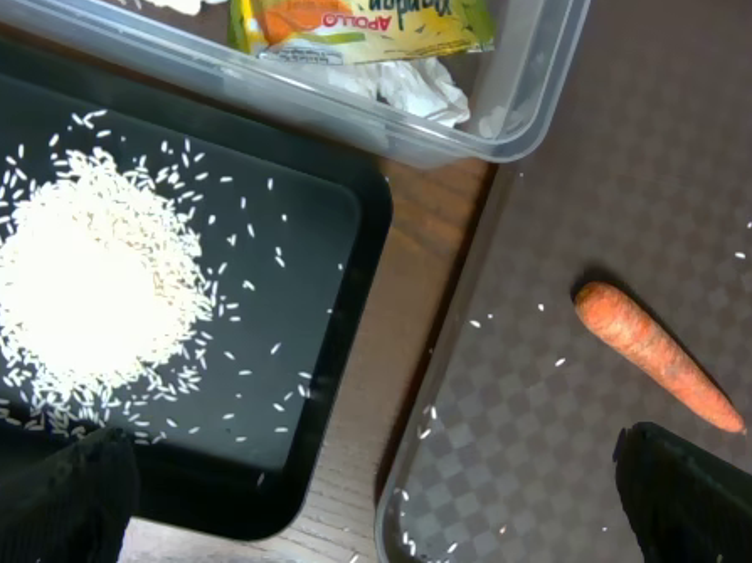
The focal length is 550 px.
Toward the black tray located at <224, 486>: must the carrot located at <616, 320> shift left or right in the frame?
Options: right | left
left
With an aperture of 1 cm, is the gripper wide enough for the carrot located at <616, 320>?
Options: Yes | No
No
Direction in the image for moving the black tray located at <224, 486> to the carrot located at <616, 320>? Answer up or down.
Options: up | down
up
